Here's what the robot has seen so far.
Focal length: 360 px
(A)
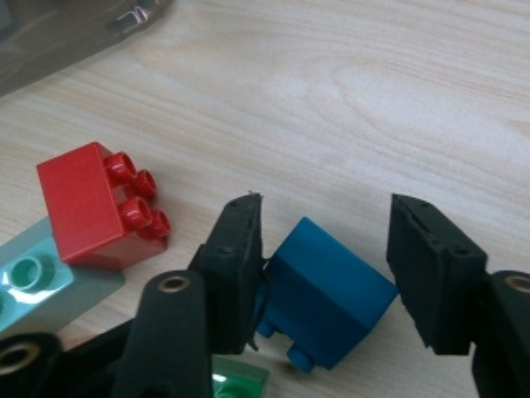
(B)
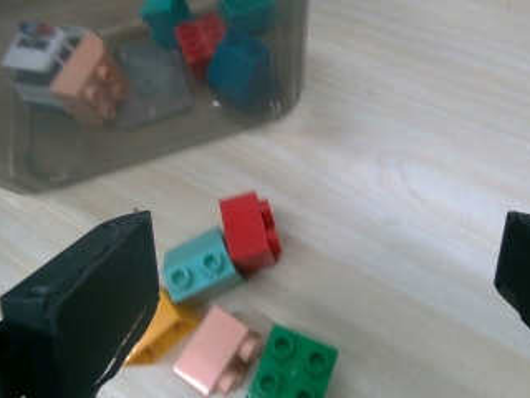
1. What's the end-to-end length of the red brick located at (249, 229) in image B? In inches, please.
1.5
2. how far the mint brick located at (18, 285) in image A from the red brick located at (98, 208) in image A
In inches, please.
1.1
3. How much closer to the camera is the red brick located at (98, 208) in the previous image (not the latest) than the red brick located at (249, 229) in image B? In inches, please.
2.8
